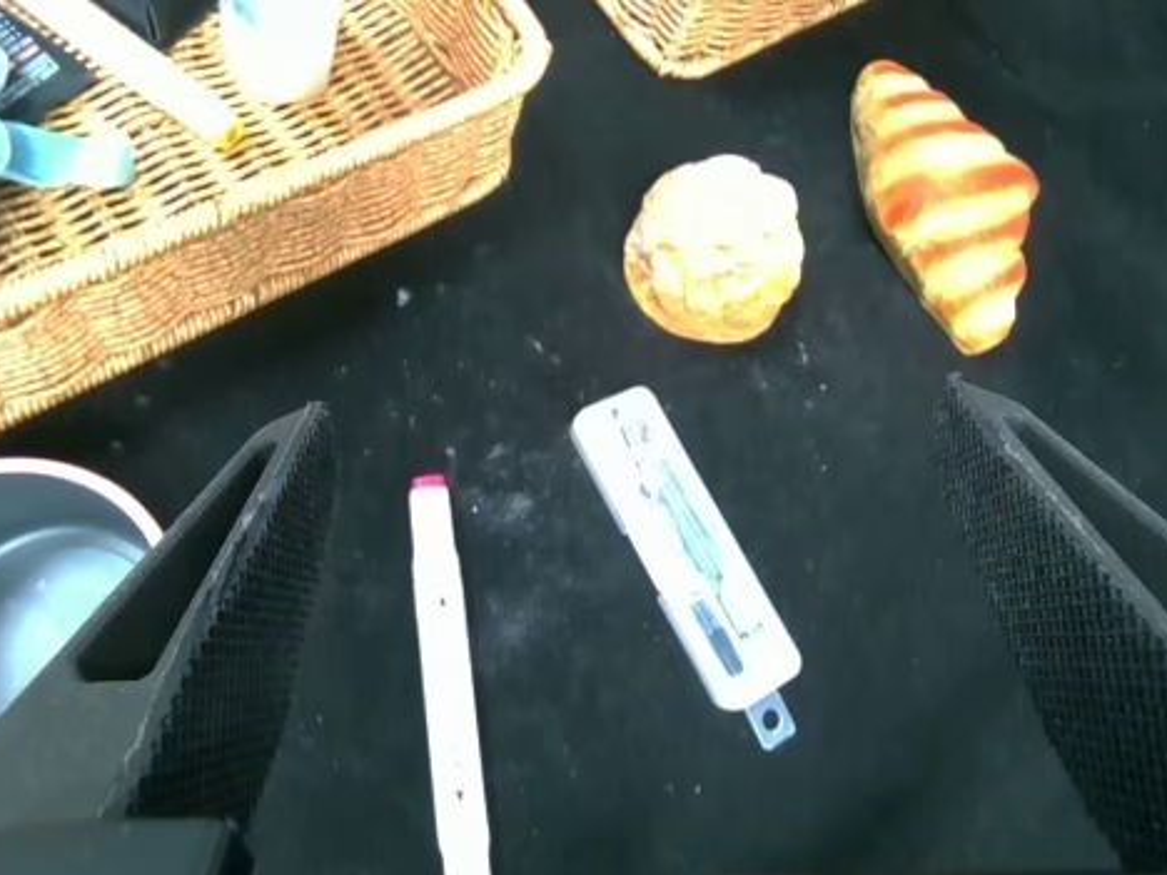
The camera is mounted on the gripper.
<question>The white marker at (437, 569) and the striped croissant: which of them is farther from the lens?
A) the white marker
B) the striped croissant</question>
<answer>B</answer>
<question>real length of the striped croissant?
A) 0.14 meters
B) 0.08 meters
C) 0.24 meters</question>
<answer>A</answer>
